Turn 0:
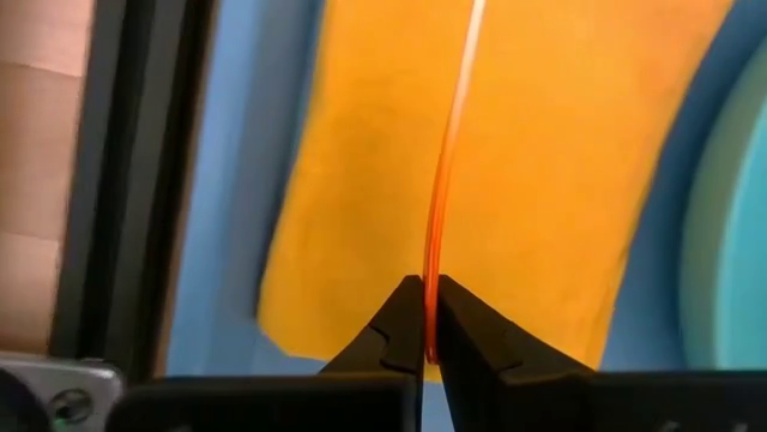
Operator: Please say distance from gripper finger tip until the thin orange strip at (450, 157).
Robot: 3.8 cm.
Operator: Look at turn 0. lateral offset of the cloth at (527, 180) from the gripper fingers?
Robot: Right 3.3 cm.
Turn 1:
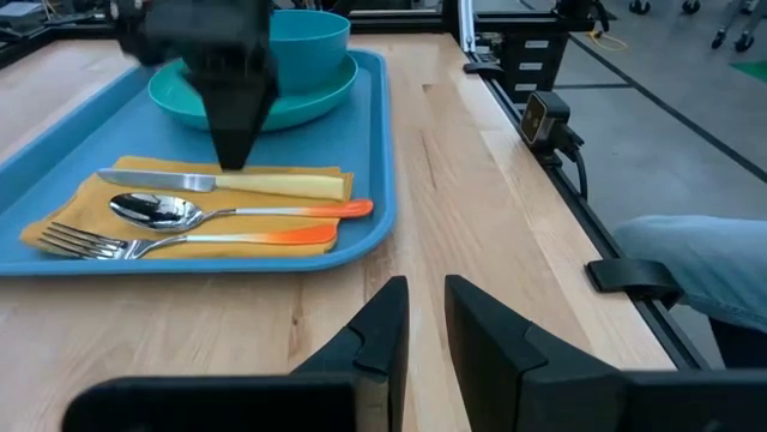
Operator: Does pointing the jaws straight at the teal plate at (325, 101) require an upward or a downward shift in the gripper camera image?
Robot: Up.
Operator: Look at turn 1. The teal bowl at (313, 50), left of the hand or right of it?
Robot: Left.
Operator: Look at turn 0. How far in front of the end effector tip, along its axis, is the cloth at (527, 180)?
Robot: 1.8 cm.
